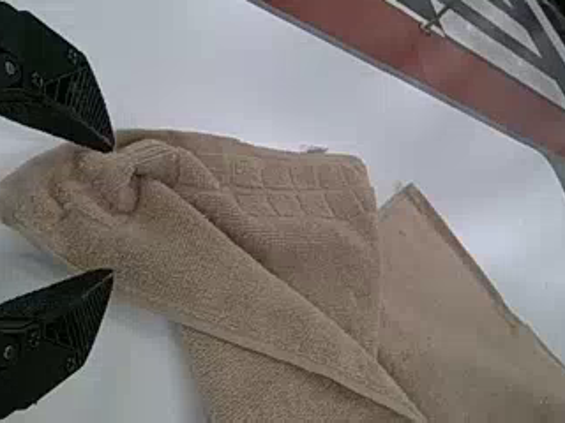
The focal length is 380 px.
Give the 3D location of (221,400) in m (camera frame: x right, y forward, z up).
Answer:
(-0.035, 0.217, -0.109)

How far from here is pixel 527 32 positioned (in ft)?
15.761

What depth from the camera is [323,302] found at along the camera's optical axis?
0.283 m

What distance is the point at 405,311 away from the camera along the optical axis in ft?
1.096

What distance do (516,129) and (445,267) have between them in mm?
3337

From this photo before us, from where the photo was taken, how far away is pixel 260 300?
0.240m

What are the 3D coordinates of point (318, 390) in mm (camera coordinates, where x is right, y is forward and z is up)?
(22, 244, -113)

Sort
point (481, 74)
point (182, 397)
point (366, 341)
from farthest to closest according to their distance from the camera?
point (481, 74) → point (366, 341) → point (182, 397)

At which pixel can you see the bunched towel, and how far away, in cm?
(265,230), 27.3 cm

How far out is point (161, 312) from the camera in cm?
22.0

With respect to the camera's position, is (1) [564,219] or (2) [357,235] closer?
(2) [357,235]

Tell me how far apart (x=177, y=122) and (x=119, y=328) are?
15.7 cm

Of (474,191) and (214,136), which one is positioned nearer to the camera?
(214,136)

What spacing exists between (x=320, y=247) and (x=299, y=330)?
2.81 inches

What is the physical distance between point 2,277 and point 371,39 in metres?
2.669

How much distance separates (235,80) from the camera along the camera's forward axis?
1.127ft

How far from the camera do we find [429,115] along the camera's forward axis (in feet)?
1.706

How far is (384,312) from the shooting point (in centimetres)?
31.8
